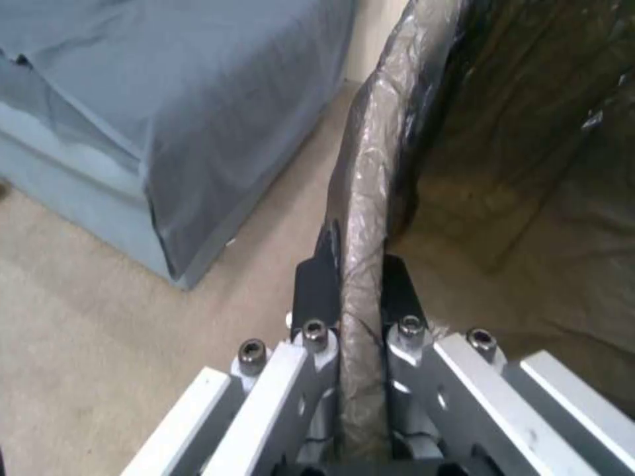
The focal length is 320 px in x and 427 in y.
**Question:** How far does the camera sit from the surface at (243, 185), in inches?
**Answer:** 23.4 in, roughly.

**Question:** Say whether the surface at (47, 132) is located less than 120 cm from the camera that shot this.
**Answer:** yes

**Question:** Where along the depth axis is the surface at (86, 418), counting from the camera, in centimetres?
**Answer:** About 49.4 cm from the camera.

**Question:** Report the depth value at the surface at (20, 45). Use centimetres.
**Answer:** 47.7 cm or so.

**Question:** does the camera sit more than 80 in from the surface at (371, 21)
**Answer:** no

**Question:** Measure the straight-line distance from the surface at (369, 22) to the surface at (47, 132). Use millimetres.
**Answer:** It's about 876 mm.

